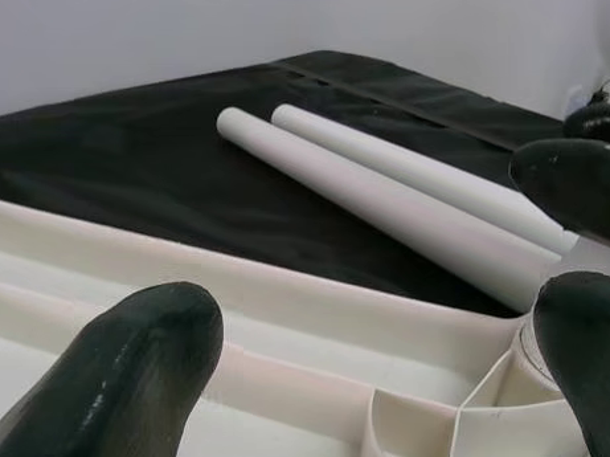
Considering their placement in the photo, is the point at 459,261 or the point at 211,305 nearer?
the point at 211,305

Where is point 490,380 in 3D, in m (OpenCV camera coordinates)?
(0.076, 0.062, 0.210)

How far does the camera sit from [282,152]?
1.364 feet

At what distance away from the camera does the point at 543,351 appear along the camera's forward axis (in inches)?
3.77

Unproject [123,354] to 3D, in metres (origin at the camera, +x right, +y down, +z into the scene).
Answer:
(-0.023, 0.016, 0.068)

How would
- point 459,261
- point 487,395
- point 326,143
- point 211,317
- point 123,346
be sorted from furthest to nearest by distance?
1. point 326,143
2. point 459,261
3. point 487,395
4. point 211,317
5. point 123,346

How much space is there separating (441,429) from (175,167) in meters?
0.308

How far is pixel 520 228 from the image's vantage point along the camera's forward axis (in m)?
0.321

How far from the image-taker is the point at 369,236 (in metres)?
0.361

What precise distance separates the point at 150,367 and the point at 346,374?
6.81 inches

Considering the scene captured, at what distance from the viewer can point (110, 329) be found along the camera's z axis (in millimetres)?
73

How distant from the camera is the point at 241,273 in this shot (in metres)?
0.260

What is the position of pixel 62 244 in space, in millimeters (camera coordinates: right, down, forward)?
(-124, 8, 281)

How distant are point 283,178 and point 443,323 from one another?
8.71 inches

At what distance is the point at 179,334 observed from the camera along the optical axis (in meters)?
0.082

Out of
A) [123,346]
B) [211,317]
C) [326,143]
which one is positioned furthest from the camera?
[326,143]

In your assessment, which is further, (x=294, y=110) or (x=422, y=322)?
(x=294, y=110)

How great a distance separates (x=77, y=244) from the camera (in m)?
0.279

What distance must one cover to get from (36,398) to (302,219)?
0.320 metres

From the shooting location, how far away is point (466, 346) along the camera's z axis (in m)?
0.235

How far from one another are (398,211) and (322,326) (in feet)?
0.398

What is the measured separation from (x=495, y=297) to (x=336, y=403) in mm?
137

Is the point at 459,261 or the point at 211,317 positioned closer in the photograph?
the point at 211,317
